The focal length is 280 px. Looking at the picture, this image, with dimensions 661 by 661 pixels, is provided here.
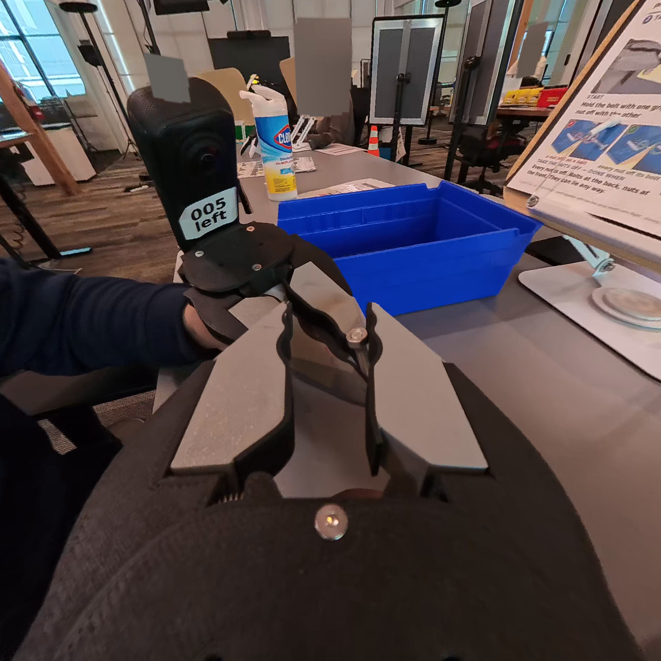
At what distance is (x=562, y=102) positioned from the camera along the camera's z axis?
0.323m

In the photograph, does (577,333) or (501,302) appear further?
(501,302)

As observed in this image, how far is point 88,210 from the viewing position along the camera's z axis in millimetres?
3414

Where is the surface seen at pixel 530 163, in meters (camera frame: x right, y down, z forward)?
(0.245, -0.205, 0.340)

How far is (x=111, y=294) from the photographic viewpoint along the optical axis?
1.007 ft

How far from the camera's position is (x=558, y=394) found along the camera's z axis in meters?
0.264

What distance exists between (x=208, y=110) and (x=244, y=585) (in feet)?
0.551

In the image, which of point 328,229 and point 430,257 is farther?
point 328,229

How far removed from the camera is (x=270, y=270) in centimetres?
18.0

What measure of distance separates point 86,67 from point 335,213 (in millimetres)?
7241

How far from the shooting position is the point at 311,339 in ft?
0.492

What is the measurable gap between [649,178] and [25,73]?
7765 millimetres

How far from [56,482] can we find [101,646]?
37.9 cm

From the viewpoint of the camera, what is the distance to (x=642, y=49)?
26.8 cm

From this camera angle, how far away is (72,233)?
286.6 cm

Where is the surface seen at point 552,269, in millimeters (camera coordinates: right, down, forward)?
(341, -94, 425)

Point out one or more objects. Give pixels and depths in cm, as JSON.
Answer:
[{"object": "blue bin", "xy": [411, 257], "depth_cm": 29.8}, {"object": "stand", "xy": [590, 143], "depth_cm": 29.1}, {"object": "spray bottle", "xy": [277, 143], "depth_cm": 68.5}]

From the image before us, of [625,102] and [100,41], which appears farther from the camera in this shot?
[100,41]
